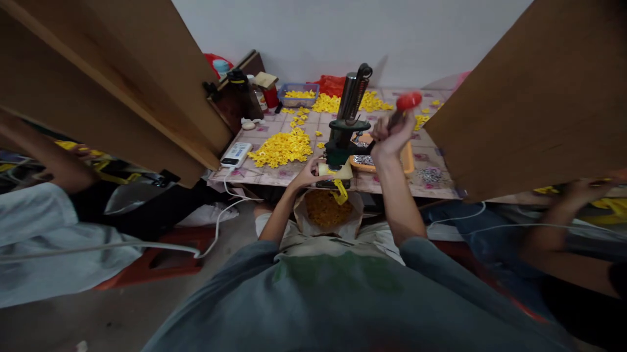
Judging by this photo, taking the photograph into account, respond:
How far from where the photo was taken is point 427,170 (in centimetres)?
57.1

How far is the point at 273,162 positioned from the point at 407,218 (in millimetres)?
463

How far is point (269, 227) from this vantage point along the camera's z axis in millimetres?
426

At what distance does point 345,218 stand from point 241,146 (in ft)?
2.506

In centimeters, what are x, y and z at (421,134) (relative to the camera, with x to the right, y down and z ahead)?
(50.5, -23.5, 69.4)

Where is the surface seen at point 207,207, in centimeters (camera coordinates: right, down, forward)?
(-66.4, 29.3, 98.8)

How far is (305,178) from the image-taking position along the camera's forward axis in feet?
1.534

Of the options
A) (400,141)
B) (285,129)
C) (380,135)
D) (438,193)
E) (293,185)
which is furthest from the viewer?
(285,129)

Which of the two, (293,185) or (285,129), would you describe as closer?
(293,185)

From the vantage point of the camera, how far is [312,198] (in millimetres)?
1002

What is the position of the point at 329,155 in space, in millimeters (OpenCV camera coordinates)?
(50, -64, 396)

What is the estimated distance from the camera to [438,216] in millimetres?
732

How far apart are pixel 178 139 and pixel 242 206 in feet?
3.136

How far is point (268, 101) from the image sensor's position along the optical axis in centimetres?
79.2

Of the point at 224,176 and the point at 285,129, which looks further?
the point at 285,129

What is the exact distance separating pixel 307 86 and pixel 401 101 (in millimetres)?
877

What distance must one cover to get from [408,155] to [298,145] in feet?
1.302

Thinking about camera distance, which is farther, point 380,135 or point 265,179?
point 265,179

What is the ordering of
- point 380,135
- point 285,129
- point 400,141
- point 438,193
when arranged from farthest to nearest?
point 285,129, point 438,193, point 380,135, point 400,141

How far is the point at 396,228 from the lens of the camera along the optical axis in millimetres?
347

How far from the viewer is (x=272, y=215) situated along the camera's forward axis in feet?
1.453

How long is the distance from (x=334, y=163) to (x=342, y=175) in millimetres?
80

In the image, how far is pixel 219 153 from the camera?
62.8 centimetres
